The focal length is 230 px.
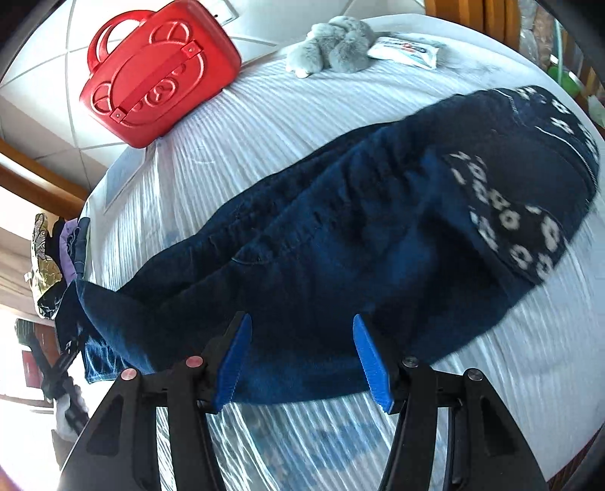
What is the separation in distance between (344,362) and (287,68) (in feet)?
1.353

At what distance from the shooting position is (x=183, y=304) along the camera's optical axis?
8.06 inches

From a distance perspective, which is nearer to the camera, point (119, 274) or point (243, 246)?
point (243, 246)

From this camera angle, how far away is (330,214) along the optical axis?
0.170 metres

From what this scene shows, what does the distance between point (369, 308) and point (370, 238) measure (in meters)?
0.048

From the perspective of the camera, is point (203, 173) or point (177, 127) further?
point (177, 127)

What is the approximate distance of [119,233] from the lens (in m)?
0.341

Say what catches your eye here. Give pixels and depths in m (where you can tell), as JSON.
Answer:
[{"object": "white packet", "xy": [408, 49]}, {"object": "grey plush toy", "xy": [333, 45]}, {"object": "white ribbed bedspread", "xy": [284, 106], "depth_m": 0.270}]

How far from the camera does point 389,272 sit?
0.481 feet

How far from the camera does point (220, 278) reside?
0.658 ft

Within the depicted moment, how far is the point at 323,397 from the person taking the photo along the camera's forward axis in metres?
0.154

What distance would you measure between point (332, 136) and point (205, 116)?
26.7cm

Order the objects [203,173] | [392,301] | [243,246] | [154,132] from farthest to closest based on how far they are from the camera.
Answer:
[154,132] > [203,173] > [243,246] > [392,301]

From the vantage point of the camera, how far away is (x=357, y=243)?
160mm

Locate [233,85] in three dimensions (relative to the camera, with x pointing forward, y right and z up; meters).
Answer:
(0.347, -0.128, 0.325)

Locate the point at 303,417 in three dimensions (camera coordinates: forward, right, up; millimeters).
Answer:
(162, 3, -136)

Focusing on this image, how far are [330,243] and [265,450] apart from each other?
7.88 inches

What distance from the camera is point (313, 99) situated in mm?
255
